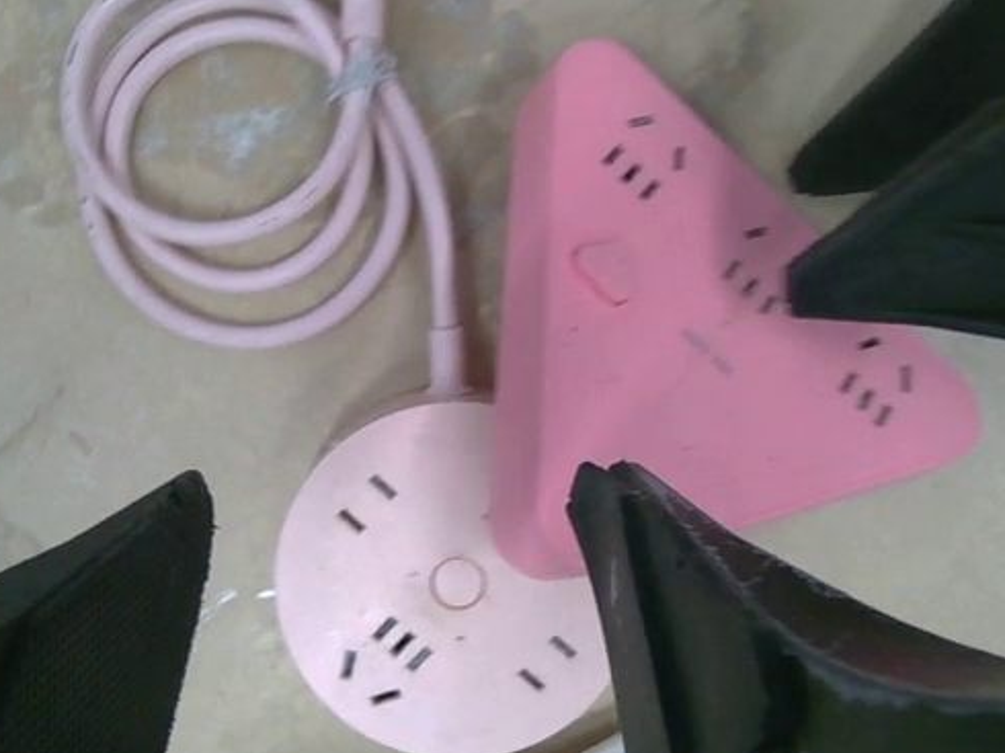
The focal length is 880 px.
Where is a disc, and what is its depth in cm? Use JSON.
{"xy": [444, 647], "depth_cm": 23.7}
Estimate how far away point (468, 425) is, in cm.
23.6
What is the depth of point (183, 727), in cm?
27.1
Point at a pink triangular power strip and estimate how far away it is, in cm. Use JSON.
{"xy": [782, 411], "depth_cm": 21.6}
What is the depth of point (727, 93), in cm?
25.9
